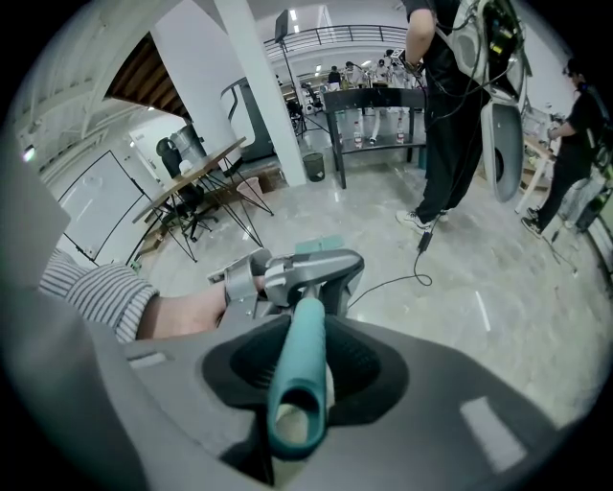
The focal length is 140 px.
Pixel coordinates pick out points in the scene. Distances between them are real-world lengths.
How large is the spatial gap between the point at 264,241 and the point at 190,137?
112.84 inches

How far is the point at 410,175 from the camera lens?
1338mm

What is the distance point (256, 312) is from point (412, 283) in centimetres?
91.7

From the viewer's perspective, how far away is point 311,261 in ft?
0.522

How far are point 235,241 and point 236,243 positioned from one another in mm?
34

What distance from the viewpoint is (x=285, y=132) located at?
1239 millimetres

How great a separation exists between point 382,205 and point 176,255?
8.152 ft

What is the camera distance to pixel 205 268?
4.082 feet

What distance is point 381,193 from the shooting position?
125.3 centimetres

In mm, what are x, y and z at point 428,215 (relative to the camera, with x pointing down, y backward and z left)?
(-186, -772, -793)

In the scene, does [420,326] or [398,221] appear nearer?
[420,326]

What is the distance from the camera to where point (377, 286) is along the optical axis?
2.559 ft

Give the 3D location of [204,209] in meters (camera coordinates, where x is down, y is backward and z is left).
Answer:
(-0.533, -1.941, 1.598)

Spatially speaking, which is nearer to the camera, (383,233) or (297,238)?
(383,233)

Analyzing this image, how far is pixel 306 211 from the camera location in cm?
134.5

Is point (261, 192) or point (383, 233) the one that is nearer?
point (383, 233)

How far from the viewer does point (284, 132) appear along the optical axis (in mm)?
1239
